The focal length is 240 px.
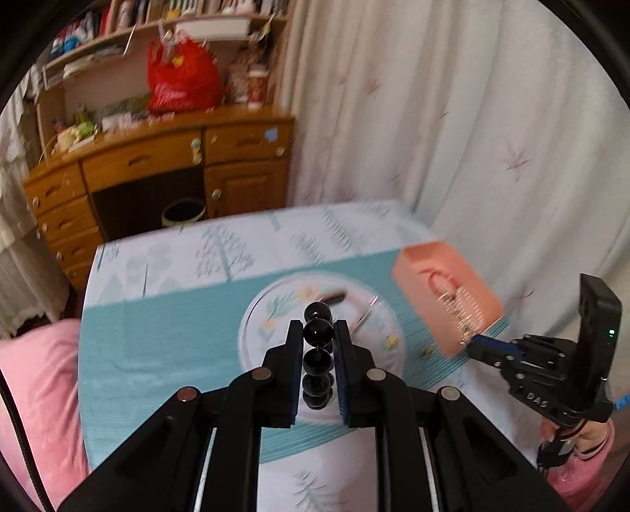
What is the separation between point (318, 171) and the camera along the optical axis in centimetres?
78.9

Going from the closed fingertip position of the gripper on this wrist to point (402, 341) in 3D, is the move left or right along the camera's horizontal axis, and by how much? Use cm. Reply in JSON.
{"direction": "right", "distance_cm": 11.7}

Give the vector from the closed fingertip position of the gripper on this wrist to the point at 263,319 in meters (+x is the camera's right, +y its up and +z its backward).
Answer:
(-0.061, -0.029, -0.156)

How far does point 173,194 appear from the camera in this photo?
110.2 centimetres

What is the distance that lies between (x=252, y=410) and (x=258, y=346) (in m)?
0.213

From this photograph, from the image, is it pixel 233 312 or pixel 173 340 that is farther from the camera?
pixel 233 312

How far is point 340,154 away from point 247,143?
381 millimetres

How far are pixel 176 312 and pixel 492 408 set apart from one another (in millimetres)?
449

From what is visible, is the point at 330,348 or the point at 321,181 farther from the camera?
the point at 321,181

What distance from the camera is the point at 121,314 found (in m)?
0.244

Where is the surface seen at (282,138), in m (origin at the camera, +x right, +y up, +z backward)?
(-0.120, 0.498, -0.840)

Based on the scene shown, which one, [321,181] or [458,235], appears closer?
[458,235]

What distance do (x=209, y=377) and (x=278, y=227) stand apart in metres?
0.271

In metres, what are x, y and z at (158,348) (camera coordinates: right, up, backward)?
(-0.182, -0.096, -0.230)

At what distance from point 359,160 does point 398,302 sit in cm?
48.2

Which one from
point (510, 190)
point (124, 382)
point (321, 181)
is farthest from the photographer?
point (321, 181)

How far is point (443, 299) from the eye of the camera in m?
0.352

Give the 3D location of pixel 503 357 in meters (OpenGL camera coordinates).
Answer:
(0.173, -0.082, -0.159)

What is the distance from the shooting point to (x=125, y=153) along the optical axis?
57.8cm

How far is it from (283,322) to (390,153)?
1.721 feet

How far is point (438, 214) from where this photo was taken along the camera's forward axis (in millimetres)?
466

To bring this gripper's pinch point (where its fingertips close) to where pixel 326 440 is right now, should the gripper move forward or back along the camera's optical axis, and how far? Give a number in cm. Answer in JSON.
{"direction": "forward", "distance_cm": 6.8}

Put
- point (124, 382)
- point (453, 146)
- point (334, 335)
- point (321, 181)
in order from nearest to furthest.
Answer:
point (334, 335)
point (124, 382)
point (453, 146)
point (321, 181)

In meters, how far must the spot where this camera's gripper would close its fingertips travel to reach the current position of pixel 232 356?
0.161

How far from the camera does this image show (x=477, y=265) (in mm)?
403

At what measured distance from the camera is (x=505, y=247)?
1.129 ft

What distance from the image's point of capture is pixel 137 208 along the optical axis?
103.1cm
